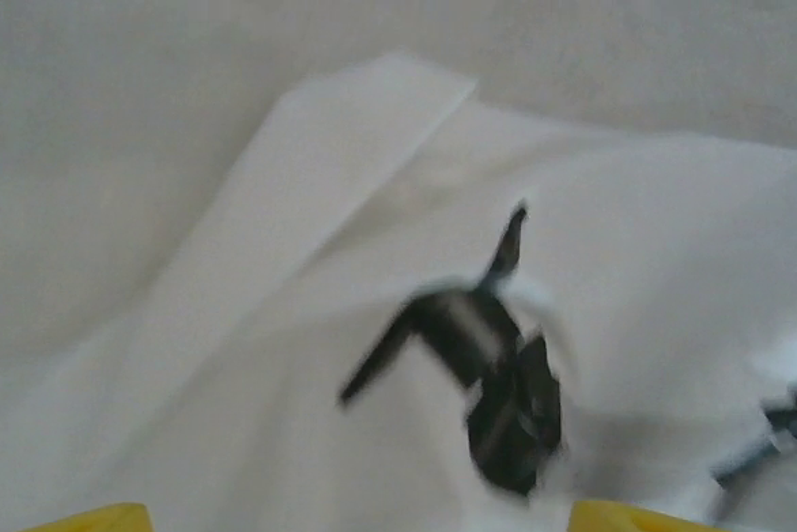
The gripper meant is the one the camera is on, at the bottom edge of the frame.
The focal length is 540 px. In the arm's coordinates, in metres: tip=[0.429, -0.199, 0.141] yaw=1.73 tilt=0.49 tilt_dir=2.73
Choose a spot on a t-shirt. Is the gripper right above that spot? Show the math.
T-shirt: at (267, 408)
Going straight down, the gripper lands at: (271, 407)
Offset right in the image ≈ -0.002 m
Offset up in the image ≈ -0.001 m
Image right, in the arm's axes = (cos(yaw), sin(yaw)) = (cos(1.73), sin(1.73)) = (-0.159, 0.987)
Image up, in the arm's axes = (-sin(yaw), cos(yaw)) = (-0.987, -0.159)
Move = offset right × image right + offset up × image up = -0.002 × (-0.159, 0.987) + (-0.001) × (-0.987, -0.159) = (0.001, -0.002) m
Target = tip + move = (0.429, -0.199) + (0.001, -0.002) = (0.430, -0.201) m
Length of the move = √(0.001² + (-0.002)²) = 0.002 m
Lined up (within 0.02 m)? 0.002 < 0.02, so yes
